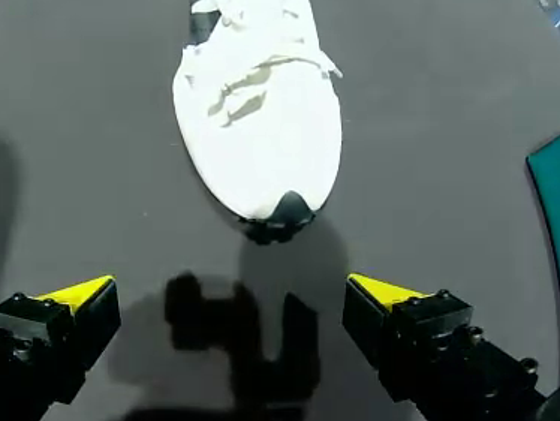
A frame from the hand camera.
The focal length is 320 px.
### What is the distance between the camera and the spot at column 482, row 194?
Approximately 9.5in.

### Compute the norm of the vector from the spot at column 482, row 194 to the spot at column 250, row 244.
Approximately 8.1in.

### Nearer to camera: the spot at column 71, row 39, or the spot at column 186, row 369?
The spot at column 186, row 369.

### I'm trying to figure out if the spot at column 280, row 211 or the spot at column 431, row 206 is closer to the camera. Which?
The spot at column 280, row 211.

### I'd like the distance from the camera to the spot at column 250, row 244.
Approximately 8.2in.

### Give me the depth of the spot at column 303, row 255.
Approximately 8.3in.

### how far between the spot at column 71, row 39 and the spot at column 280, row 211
Approximately 10.8in.

